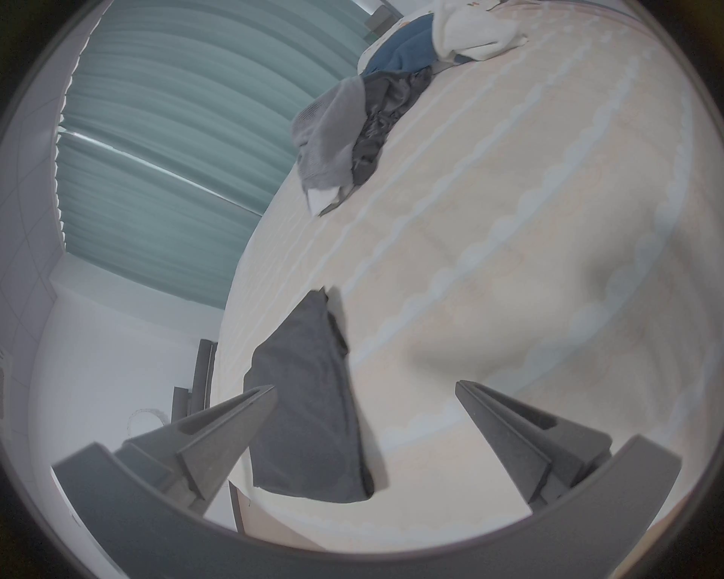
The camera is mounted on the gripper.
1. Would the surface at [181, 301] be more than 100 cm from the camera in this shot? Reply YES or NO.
YES.
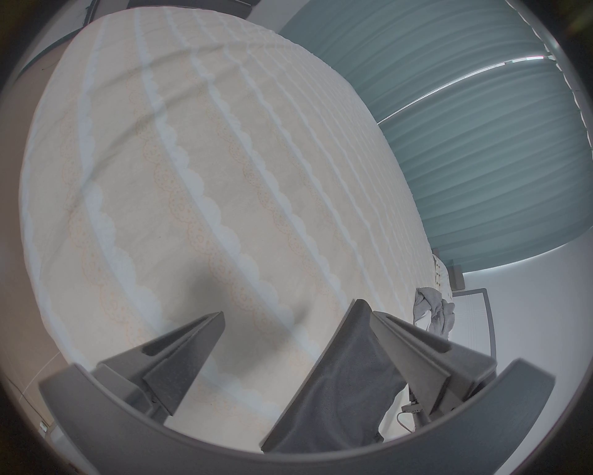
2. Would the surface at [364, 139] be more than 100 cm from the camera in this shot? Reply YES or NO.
NO.
